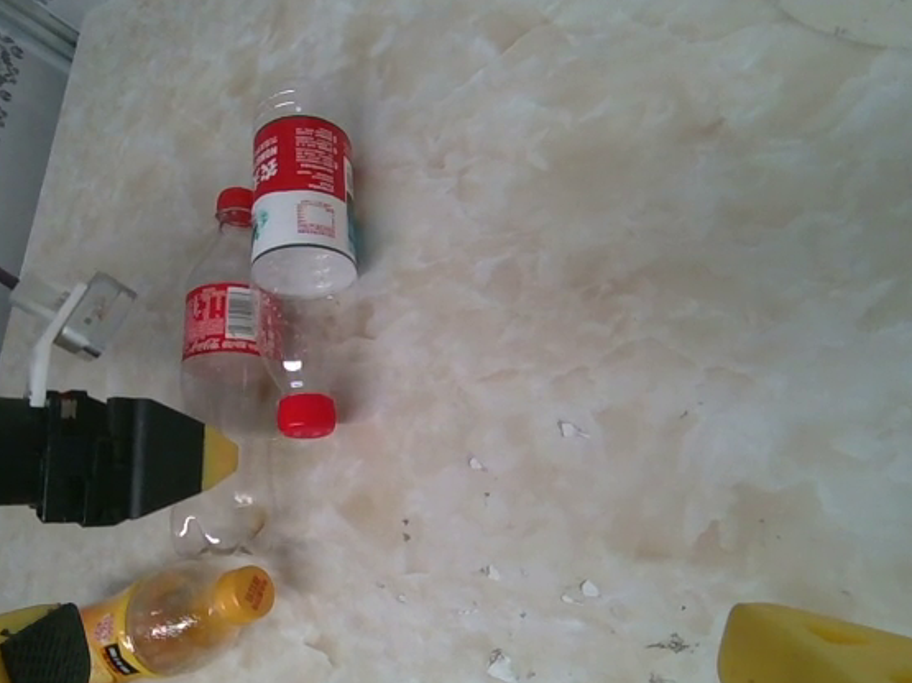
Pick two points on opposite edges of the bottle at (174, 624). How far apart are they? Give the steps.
Actual span ≈ 6.0 cm
Endpoints: (158, 571), (188, 670)
Span in the image = √((188 − 158)² + (670 − 571)²) = 103 px
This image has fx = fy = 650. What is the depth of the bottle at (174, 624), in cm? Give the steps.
Depth = focal length × actual span ÷ span in the image = 650 × 6.0 ÷ 103 = 37.9 cm
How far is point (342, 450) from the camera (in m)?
0.384
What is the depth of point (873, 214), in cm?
25.0
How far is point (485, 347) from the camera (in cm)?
34.1
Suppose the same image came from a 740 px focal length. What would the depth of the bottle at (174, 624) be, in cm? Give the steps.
Depth = focal length × actual span ÷ span in the image = 740 × 6.0 ÷ 103 = 43.1 cm
